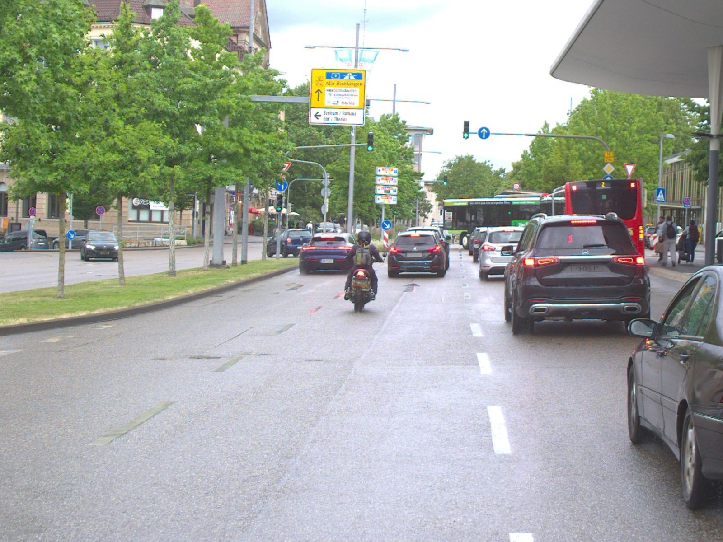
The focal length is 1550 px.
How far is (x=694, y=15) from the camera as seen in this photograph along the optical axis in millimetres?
42842

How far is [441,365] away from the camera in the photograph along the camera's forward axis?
18.7 metres

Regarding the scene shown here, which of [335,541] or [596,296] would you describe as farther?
[596,296]

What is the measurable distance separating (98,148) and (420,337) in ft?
36.4

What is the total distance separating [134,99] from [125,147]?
5.82 metres

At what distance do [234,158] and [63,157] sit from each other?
1916 centimetres

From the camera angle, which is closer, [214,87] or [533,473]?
[533,473]

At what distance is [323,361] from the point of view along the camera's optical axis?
1910 centimetres

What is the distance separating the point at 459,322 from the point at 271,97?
91.1ft

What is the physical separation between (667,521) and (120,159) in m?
25.1

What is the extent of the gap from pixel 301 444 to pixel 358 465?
114cm

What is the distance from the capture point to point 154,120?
38.6 m

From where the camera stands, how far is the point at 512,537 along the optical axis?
8231mm

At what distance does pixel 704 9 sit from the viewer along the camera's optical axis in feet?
136

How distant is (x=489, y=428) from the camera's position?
12.6m

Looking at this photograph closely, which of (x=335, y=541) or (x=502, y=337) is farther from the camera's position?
(x=502, y=337)

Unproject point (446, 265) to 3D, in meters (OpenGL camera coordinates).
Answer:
(2.61, 0.17, -47.64)

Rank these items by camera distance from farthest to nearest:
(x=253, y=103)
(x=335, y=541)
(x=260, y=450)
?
(x=253, y=103) > (x=260, y=450) > (x=335, y=541)

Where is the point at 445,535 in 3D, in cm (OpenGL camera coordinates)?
(45, -142, -835)

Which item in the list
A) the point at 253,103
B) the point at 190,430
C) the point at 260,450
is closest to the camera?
the point at 260,450

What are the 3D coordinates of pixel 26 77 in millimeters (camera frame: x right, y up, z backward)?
(-5432, 3122, -25076)

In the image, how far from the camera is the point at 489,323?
26.5 metres

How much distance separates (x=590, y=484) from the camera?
394 inches
